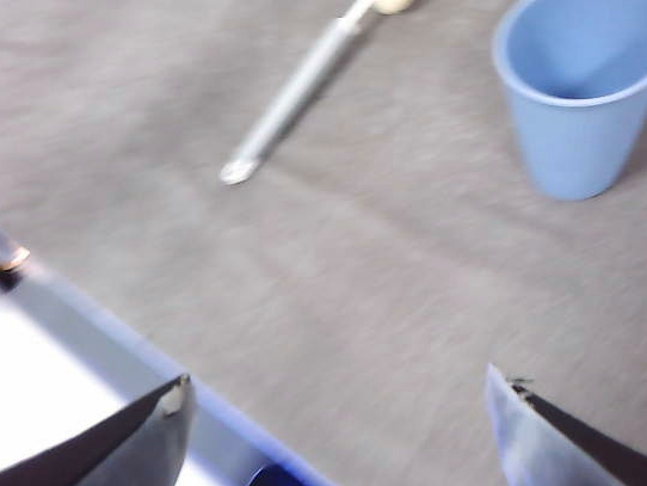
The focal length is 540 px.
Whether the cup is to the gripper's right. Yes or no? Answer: yes
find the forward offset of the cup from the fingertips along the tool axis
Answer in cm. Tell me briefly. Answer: About 21.9 cm along the axis.
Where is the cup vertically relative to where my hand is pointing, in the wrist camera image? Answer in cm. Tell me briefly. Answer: Go 7.8 cm up.
